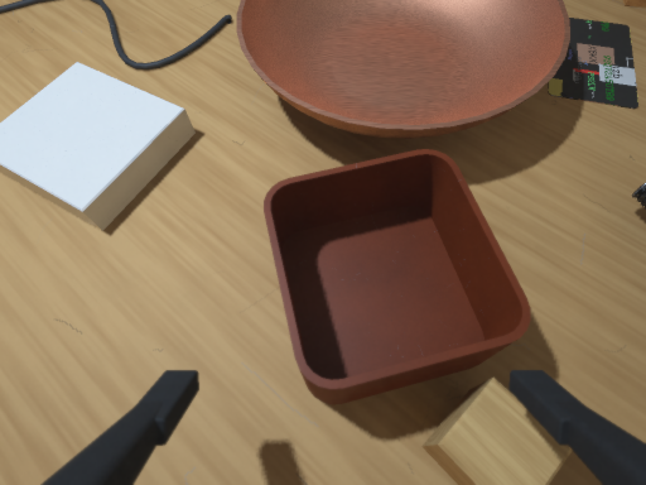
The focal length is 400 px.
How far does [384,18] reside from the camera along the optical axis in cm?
29.4

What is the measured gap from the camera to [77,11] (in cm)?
31.8

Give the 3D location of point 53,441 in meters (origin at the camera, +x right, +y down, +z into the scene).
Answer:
(-0.115, 0.085, 0.170)

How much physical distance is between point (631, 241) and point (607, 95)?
108 millimetres

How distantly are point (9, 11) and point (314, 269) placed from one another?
34.2cm

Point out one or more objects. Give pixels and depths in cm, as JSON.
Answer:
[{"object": "cube", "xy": [495, 441], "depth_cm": 13.6}, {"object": "box", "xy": [91, 143], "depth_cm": 22.2}, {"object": "bowl", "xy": [404, 59], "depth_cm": 27.2}, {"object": "card", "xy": [597, 66], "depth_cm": 26.8}, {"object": "tray", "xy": [389, 275], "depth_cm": 19.8}]

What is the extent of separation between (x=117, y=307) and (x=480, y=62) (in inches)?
10.41

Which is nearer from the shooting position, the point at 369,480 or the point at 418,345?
the point at 369,480

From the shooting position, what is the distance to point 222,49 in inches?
11.42

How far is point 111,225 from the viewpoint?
221mm

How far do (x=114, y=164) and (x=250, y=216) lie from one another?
7.8 centimetres

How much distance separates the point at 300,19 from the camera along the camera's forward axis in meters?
0.28

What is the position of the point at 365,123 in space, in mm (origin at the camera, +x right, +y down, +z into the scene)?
(21, -58, 194)

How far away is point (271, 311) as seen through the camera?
0.20m

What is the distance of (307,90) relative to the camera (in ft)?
0.83

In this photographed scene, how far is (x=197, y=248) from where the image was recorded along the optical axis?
21.3cm

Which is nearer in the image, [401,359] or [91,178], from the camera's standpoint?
[401,359]

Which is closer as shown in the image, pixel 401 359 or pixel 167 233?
pixel 401 359
